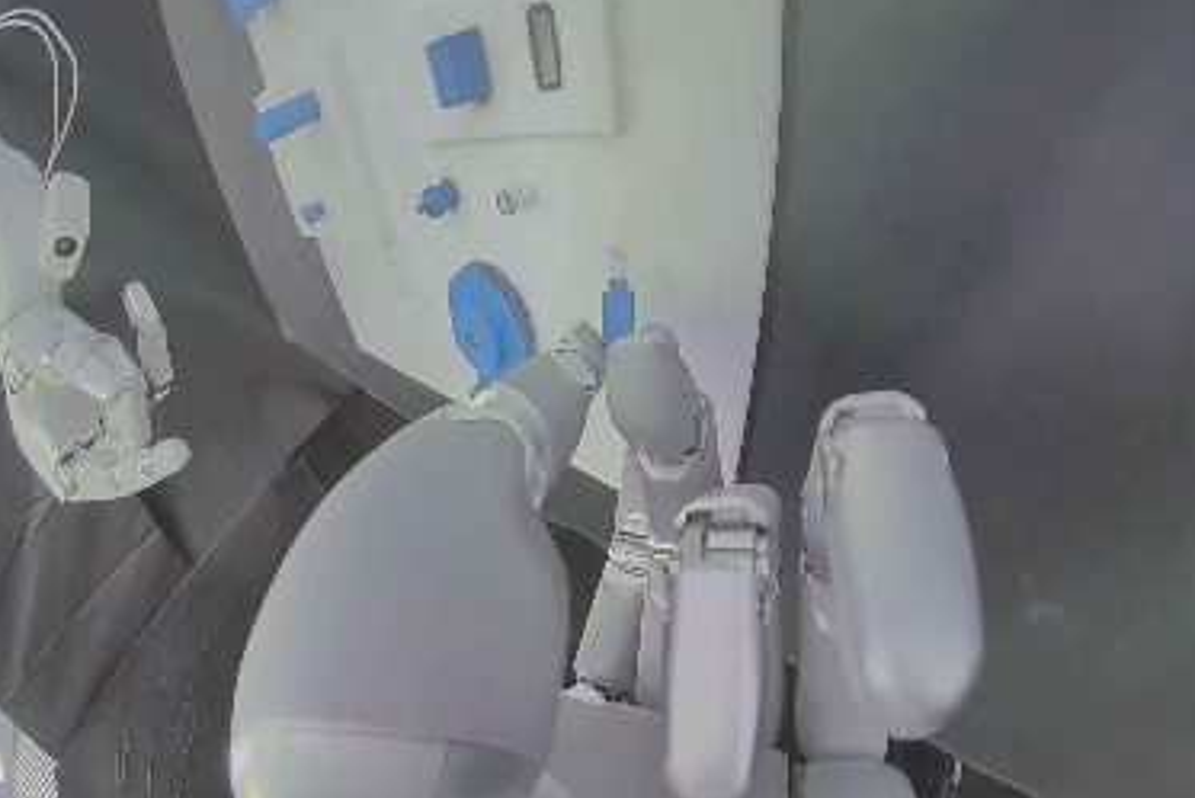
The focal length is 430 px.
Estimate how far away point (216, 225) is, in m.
0.82
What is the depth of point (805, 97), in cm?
9.5
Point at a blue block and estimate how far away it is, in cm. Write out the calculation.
Pixel: (456, 62)
Edges: (452, 37), (466, 99)
Apparent size = √((466 − 452)² + (99 − 37)²) = 64 px
Physical size ≈ 2.1 cm
Depth = focal length × physical size / apparent size = 430 × 2.1 / 64 = 14.1 cm
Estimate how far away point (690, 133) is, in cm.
11.9
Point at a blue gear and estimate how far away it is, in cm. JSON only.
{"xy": [488, 318], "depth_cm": 21.6}
